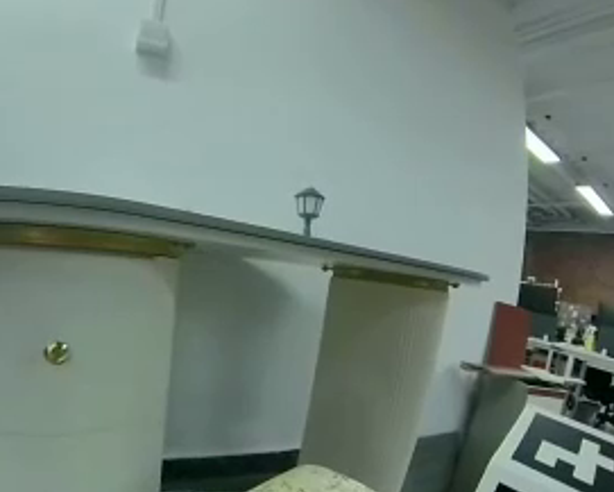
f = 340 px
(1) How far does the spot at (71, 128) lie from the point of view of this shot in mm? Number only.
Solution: 751
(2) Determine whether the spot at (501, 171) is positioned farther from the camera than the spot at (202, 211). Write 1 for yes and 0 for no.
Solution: 1
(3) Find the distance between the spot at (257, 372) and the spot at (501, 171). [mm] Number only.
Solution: 1545
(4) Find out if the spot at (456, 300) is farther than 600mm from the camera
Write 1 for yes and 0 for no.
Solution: 1
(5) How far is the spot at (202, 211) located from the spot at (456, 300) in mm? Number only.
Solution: 1162
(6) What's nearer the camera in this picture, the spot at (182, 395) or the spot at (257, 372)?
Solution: spot at (182, 395)
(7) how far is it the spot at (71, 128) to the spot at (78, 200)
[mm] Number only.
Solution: 682
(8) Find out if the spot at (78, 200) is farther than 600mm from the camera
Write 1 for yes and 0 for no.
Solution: 0
